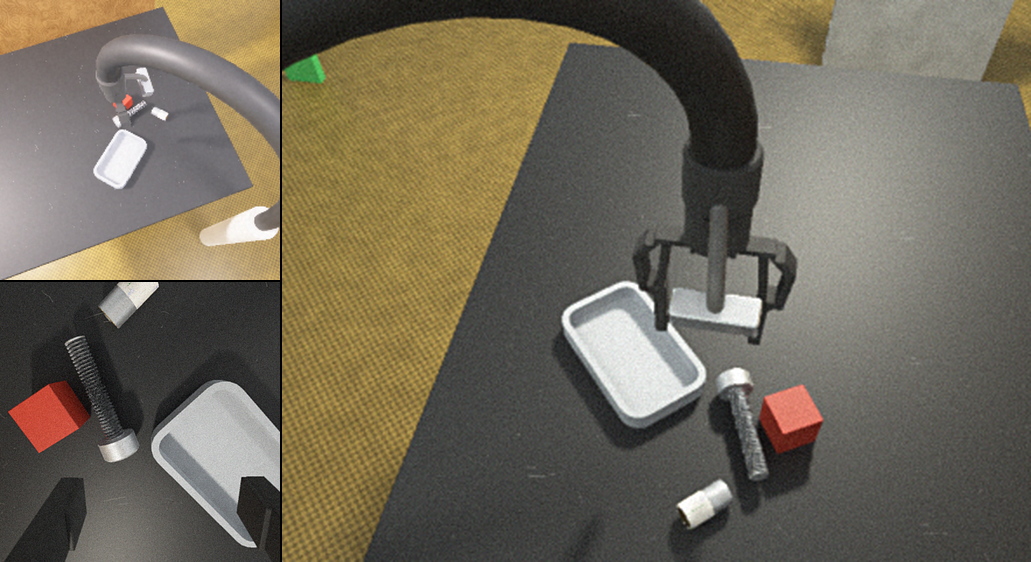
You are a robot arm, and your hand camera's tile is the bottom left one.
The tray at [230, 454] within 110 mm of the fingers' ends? no
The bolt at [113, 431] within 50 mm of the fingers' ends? no
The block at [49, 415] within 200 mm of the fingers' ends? yes
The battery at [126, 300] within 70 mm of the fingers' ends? no
